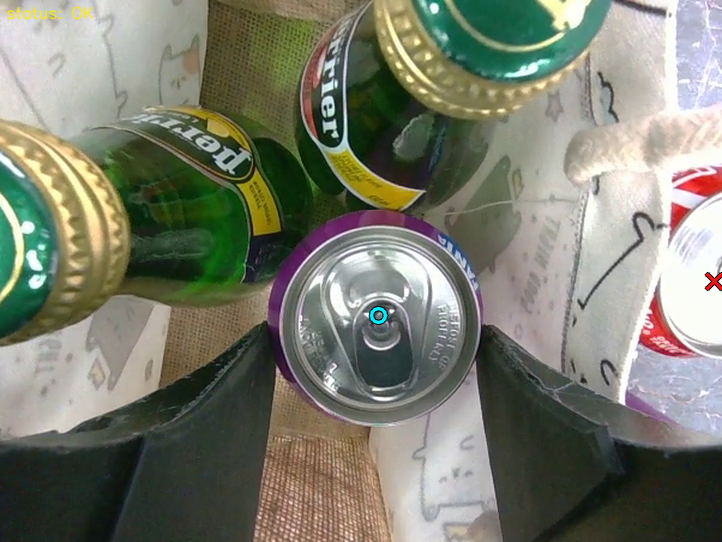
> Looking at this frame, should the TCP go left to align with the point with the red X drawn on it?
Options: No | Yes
No
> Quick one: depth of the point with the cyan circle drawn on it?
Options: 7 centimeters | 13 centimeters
13 centimeters
